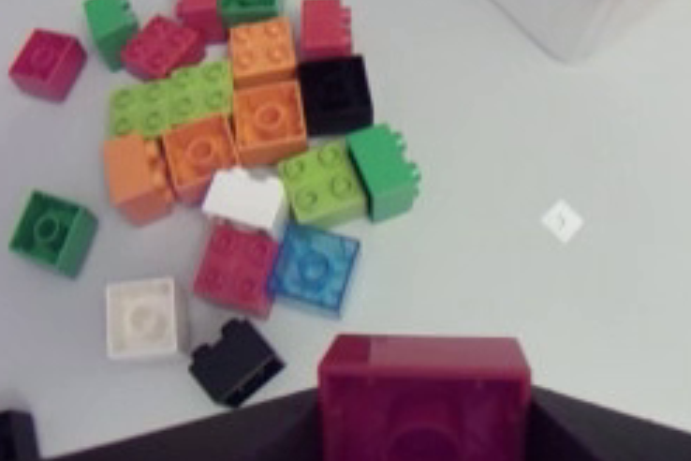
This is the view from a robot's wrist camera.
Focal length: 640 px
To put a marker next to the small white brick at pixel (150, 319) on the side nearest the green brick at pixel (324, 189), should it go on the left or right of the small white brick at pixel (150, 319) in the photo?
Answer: right
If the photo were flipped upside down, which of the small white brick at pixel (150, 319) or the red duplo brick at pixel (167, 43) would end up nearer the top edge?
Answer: the small white brick
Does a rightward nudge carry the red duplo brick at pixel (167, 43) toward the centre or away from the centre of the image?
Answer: toward the centre
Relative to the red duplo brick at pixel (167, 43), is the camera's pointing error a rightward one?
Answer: yes
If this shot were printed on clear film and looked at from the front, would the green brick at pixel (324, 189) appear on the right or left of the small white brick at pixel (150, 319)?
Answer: right
